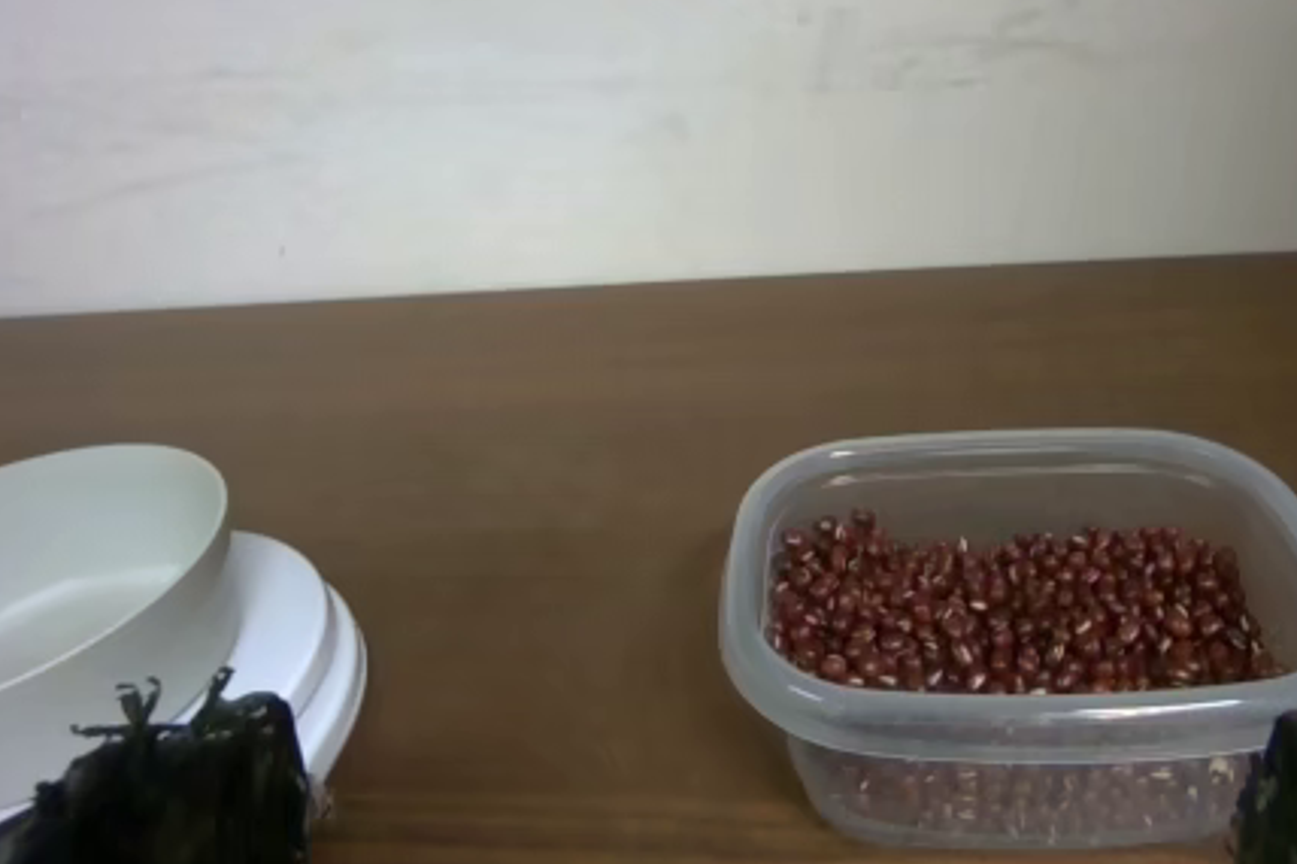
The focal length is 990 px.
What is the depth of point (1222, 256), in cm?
61.4
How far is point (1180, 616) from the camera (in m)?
0.28
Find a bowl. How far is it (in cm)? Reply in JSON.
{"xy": [934, 771], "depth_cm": 24.2}
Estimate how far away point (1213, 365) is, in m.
0.50
